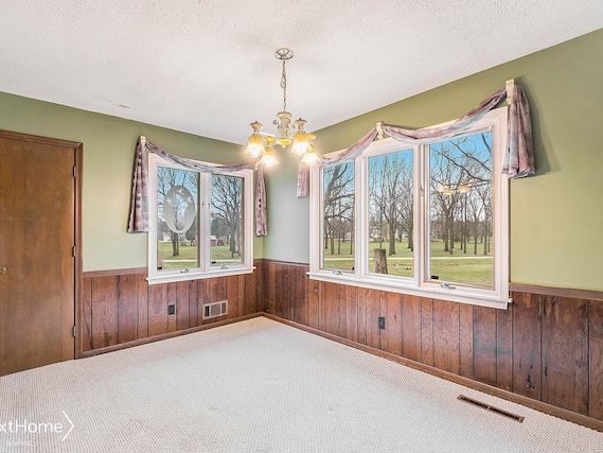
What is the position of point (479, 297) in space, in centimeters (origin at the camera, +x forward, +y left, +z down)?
(269, -143, 57)

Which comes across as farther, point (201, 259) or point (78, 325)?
point (201, 259)

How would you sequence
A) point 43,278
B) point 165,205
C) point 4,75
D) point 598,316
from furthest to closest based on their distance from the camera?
1. point 165,205
2. point 43,278
3. point 4,75
4. point 598,316

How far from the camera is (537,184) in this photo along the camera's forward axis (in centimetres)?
243

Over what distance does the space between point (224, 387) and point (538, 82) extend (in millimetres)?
3347

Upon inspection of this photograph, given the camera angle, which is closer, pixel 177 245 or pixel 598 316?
pixel 598 316

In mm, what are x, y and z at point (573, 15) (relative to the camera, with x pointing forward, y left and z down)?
(2009, -1634, -1266)

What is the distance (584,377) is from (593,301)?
511 millimetres

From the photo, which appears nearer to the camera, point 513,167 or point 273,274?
point 513,167

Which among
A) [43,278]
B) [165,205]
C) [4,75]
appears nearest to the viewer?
[4,75]

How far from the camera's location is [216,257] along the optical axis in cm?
456

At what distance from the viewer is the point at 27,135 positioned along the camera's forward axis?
10.1 ft

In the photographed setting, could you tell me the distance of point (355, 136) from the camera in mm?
3713

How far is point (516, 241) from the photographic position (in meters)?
2.53

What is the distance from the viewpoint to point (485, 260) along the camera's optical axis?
2.78m

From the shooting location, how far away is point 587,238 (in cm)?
222

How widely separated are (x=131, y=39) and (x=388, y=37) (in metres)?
1.71

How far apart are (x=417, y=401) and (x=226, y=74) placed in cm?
296

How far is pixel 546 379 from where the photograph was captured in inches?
93.5

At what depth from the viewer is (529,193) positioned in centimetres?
247

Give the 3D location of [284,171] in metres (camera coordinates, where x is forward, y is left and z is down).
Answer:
(4.66, 0.24, -0.77)

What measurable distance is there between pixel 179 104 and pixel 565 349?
12.5 ft

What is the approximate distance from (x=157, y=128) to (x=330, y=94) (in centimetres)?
215
